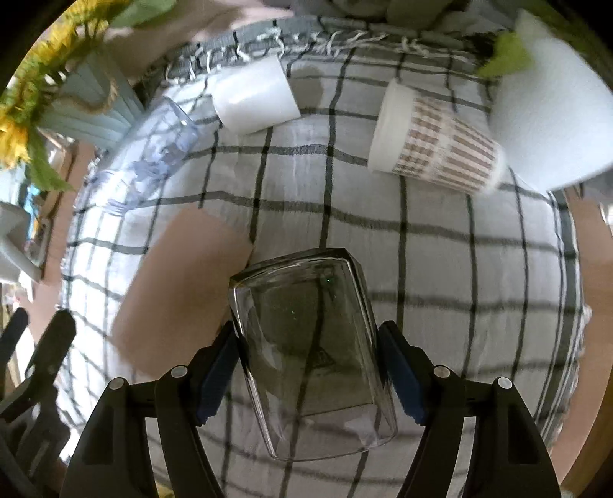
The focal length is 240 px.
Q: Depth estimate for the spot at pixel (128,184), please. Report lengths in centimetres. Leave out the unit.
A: 20.9
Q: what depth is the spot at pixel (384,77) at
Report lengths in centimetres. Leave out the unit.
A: 18.6
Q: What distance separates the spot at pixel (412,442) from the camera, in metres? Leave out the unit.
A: 0.128
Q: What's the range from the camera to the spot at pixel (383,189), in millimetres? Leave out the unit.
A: 167
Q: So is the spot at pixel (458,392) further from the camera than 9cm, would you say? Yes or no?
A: no
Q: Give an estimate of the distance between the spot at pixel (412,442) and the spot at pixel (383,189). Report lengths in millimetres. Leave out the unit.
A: 198
